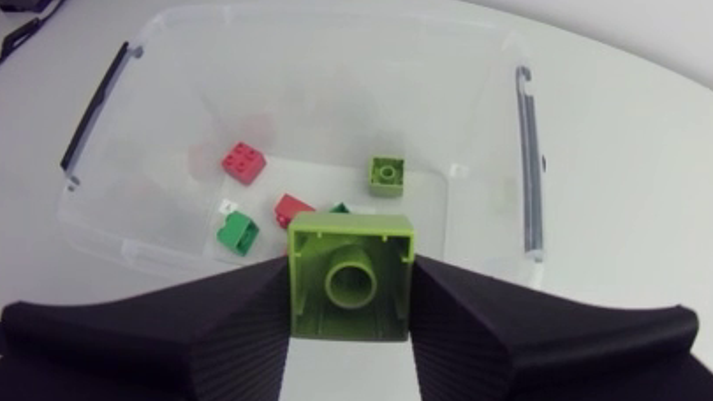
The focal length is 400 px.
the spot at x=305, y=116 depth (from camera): 342 millimetres.
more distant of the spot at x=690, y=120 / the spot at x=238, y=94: The spot at x=690, y=120.
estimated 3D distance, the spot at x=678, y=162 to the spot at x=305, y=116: 446 millimetres.
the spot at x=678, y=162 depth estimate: 377 millimetres.
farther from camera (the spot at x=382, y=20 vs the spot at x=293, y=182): The spot at x=293, y=182.
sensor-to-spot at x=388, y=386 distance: 315 millimetres.
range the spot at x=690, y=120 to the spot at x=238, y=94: 566 millimetres.
